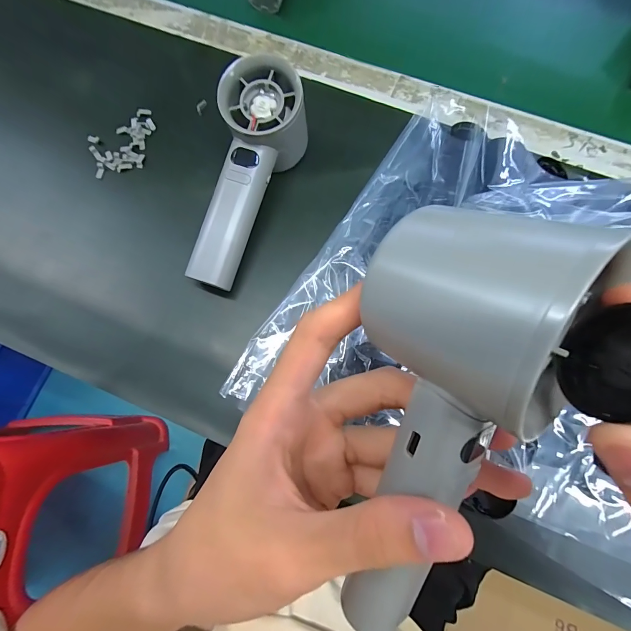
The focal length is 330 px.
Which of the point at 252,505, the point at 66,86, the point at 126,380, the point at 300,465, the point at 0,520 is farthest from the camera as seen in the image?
the point at 0,520

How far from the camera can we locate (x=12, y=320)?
25.4 centimetres

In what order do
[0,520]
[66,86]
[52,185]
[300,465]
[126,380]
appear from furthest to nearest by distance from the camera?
[0,520] > [66,86] > [52,185] > [126,380] > [300,465]

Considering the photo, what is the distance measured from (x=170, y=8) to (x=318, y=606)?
0.578 meters

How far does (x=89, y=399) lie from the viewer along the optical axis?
1.081m

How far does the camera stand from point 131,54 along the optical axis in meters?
0.308

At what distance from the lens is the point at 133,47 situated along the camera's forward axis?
12.18 inches

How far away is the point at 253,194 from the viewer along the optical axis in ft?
0.793

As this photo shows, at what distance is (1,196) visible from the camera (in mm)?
272

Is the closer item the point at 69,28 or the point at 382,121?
the point at 382,121

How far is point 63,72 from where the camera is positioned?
0.304 meters

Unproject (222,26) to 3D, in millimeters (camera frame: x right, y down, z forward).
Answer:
(-89, -275, 319)

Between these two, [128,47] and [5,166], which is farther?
[128,47]

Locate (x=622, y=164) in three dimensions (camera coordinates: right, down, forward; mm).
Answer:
(254, -125, 276)

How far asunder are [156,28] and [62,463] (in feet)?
2.118

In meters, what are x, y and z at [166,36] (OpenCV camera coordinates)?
(-0.139, -0.261, 0.313)

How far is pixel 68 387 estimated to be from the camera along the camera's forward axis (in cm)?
100.6

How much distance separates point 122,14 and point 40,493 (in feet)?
2.170

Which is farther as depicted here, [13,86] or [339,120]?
[13,86]

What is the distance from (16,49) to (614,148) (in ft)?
1.778

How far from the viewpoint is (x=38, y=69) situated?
307mm

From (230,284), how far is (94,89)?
23.1cm

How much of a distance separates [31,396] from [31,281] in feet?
2.916
